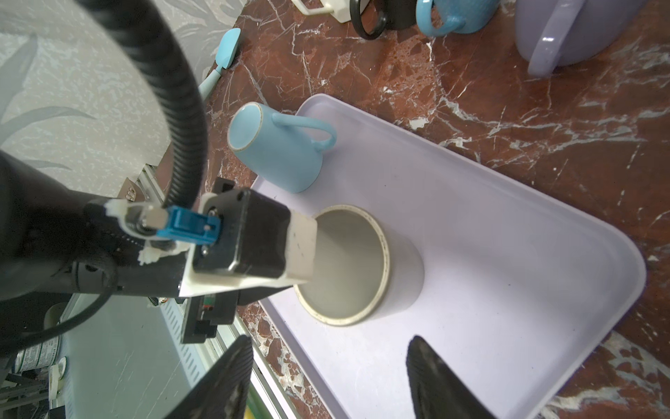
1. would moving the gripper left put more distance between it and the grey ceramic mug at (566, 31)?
yes
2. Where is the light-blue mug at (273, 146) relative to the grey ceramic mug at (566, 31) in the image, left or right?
left
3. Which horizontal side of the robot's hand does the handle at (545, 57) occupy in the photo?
right
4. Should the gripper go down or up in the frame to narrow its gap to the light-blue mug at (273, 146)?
up
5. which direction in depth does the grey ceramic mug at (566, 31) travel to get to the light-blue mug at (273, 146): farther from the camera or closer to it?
farther
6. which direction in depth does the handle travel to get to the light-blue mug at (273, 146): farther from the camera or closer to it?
farther
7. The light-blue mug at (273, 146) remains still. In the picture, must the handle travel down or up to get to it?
down
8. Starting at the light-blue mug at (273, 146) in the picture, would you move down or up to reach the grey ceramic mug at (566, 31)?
up
